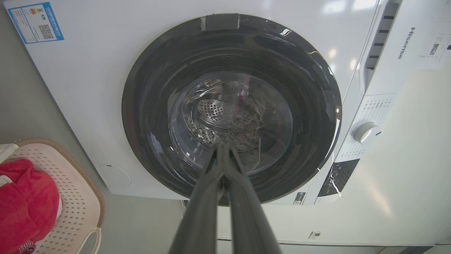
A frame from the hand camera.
> how wide is the white dial, more than 7 cm?
no
